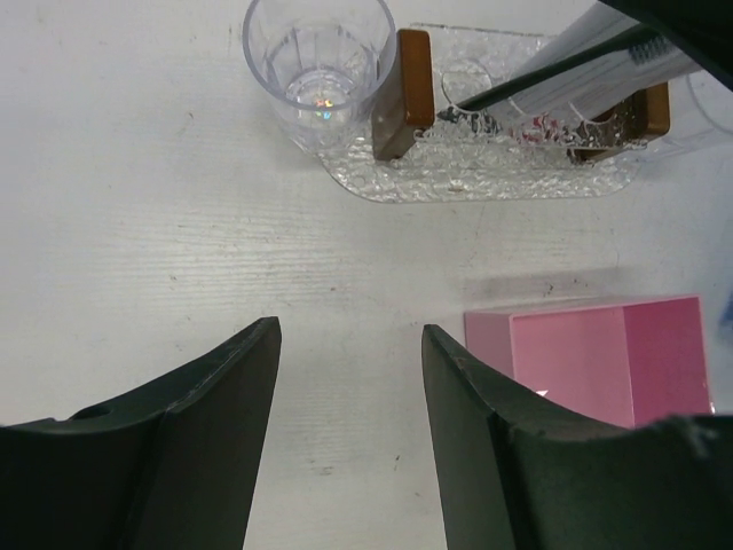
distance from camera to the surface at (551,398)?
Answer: 0.356 metres
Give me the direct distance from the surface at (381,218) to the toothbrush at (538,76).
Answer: 0.146 metres
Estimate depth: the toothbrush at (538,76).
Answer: 0.233 metres
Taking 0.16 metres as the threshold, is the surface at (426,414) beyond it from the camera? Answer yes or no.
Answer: yes
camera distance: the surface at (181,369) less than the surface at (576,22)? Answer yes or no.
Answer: yes
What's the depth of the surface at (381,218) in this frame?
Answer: 0.342 metres
